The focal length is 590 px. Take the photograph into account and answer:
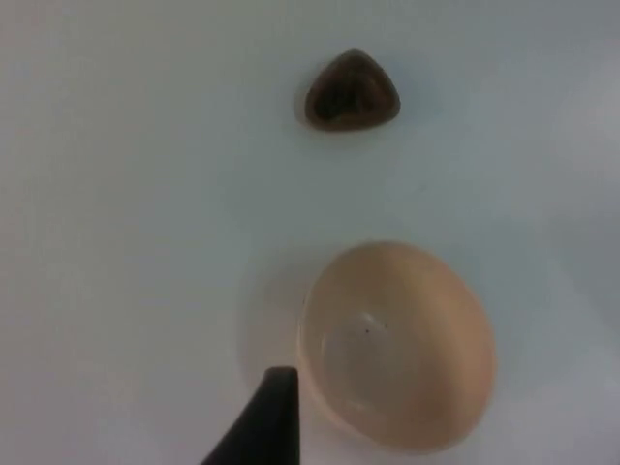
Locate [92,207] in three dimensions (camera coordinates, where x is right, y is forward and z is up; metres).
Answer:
(-0.160, 0.431, 0.026)

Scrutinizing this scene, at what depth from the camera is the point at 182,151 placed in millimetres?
474

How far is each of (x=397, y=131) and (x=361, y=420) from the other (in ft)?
0.89

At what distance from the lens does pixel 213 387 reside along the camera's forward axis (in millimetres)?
412

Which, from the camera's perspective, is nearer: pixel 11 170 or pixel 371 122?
pixel 11 170

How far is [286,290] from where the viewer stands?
459 mm

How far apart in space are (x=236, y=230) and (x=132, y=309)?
100 mm

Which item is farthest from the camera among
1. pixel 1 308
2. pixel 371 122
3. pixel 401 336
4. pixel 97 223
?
pixel 371 122

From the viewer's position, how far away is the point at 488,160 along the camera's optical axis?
587 millimetres

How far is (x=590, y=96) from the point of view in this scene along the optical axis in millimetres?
681

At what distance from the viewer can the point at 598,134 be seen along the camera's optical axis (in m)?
0.66

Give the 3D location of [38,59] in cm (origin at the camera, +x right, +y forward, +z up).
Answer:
(-21.3, 46.3, 14.2)

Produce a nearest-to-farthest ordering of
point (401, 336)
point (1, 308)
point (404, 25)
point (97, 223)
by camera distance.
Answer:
point (1, 308) → point (97, 223) → point (401, 336) → point (404, 25)

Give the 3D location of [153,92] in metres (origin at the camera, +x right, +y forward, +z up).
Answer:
(-0.131, 0.487, 0.123)

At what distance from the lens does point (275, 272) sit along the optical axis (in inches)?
18.18

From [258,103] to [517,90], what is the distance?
0.30m

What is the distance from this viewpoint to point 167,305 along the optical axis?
42.2 cm

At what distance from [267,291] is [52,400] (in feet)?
0.53

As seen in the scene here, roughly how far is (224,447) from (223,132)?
0.43 meters

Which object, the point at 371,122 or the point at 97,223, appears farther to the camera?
the point at 371,122

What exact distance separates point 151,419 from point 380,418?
16.3 centimetres

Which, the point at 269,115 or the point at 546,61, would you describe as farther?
the point at 546,61

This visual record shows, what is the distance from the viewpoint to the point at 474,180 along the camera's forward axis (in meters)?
0.57
